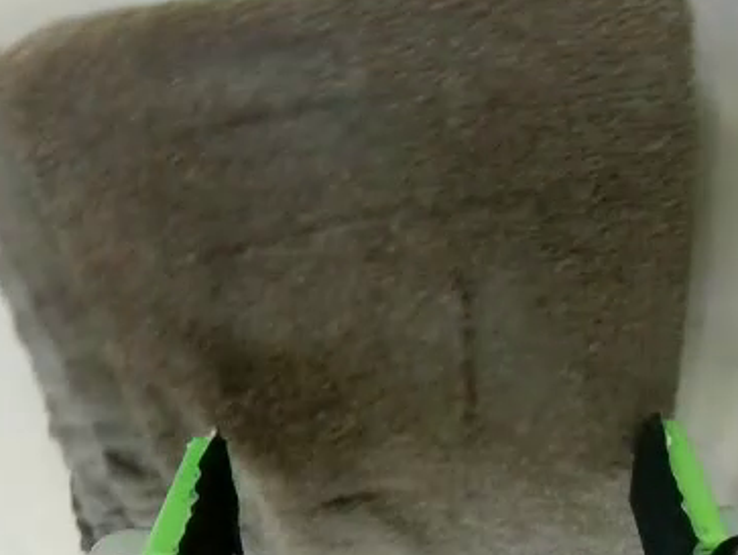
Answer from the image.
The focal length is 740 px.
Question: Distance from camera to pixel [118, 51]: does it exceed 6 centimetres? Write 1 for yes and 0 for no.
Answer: 1

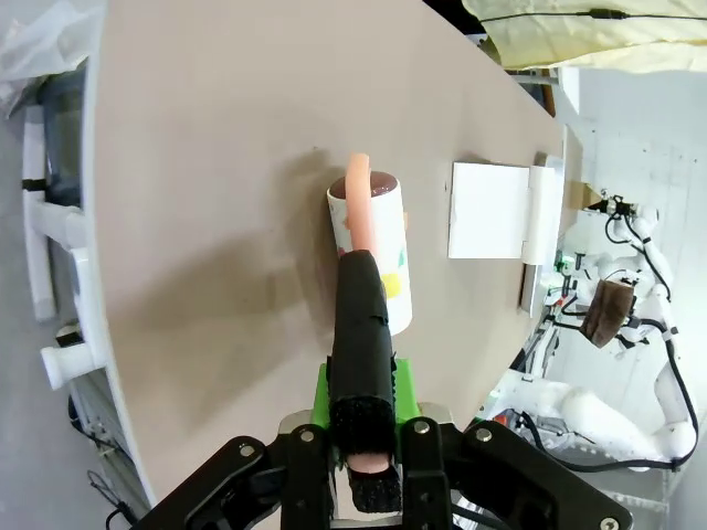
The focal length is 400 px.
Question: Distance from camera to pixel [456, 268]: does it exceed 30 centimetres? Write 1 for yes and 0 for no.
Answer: 1

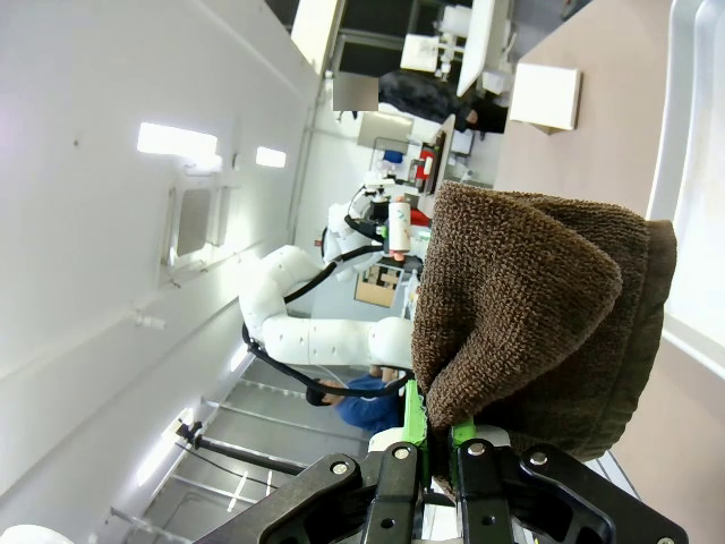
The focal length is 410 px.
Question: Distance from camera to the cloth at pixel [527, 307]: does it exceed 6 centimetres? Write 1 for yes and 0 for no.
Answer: 1

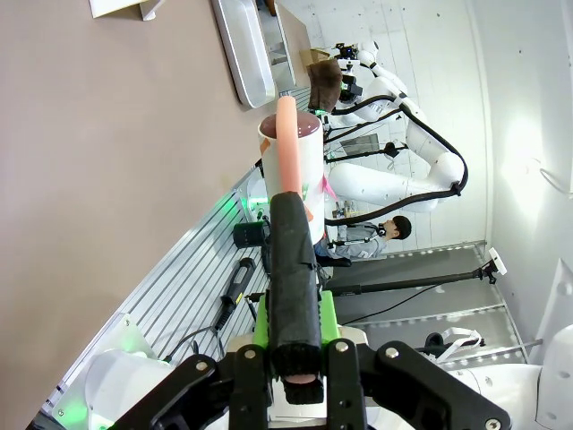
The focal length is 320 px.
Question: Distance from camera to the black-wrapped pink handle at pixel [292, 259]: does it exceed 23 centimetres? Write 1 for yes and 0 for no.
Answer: 0

